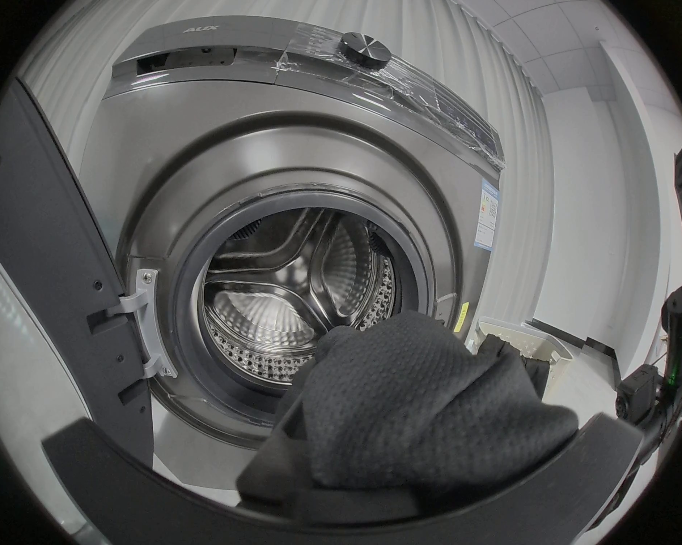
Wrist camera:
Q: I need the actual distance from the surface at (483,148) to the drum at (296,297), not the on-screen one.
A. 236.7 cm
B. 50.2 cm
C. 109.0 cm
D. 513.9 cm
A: B. 50.2 cm
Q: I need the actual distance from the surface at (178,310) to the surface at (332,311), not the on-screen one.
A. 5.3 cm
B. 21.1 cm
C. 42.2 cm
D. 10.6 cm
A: C. 42.2 cm
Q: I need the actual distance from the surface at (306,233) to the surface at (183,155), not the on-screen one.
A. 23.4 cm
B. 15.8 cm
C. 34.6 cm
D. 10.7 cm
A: C. 34.6 cm
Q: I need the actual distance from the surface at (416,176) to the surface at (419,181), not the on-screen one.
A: 0.7 cm.
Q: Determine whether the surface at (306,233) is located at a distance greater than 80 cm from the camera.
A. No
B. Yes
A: A. No
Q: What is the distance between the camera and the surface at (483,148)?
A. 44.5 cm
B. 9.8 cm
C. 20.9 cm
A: C. 20.9 cm
